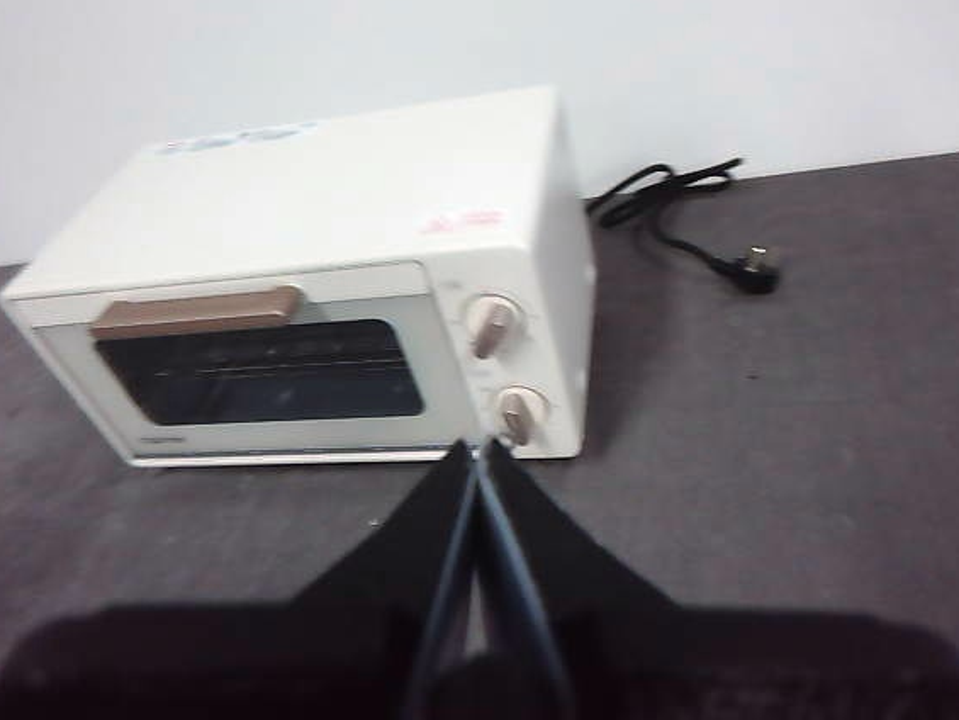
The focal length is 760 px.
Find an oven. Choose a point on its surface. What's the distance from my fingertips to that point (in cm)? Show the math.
Where the fingertips would meet: at (479, 457), depth: about 13.4 cm
Oven: at (331, 287), depth: about 45.4 cm
Forward = object depth - fingertip depth = 45.4 - 13.4 = 32.0 cm
Right of the fingertips: about -8.8 cm
Down from the fingertips: about -3.9 cm
Distance = sqrt(forward^2 + right^2 + down^2) = sqrt(32.0^2 + (-8.8)^2 + (-3.9)^2) = 33.4 cm
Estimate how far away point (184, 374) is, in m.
0.54
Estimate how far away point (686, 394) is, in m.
0.58
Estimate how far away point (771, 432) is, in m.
0.53
